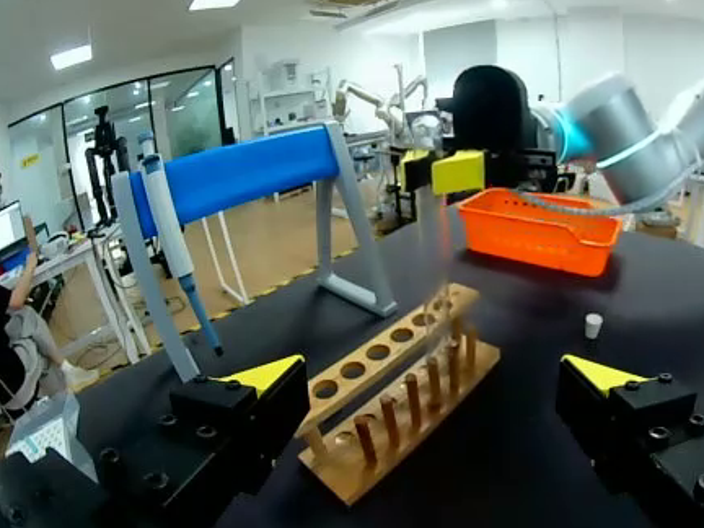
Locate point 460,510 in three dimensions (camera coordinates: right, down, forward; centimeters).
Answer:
(7.3, 20.3, 21.8)

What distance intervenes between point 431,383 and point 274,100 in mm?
4905

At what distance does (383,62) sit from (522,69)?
2.393m

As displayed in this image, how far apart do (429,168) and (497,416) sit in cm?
24.6

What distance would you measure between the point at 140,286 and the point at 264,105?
4.703m

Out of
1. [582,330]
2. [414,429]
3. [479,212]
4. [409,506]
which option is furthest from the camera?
[479,212]

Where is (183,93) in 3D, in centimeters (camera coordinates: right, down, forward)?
(-298.7, -267.6, 480.7)

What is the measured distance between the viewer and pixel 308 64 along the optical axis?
4.590 metres

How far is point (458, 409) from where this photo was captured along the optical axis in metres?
0.318

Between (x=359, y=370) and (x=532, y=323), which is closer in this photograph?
(x=359, y=370)

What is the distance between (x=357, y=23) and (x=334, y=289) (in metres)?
5.182

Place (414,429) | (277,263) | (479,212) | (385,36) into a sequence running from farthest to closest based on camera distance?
(385,36), (277,263), (479,212), (414,429)

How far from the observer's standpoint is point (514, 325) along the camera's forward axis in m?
0.418

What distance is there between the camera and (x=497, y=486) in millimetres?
229

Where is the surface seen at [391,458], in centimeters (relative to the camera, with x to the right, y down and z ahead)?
(2.6, 17.2, 27.0)

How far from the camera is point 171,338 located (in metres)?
0.319

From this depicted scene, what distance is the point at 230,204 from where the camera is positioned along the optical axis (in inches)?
14.33

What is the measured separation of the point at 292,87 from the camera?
14.696ft

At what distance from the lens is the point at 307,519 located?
0.236 meters

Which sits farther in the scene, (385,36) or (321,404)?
(385,36)

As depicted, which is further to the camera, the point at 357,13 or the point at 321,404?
the point at 357,13

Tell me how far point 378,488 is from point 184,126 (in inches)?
238.74

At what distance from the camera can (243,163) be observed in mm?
371
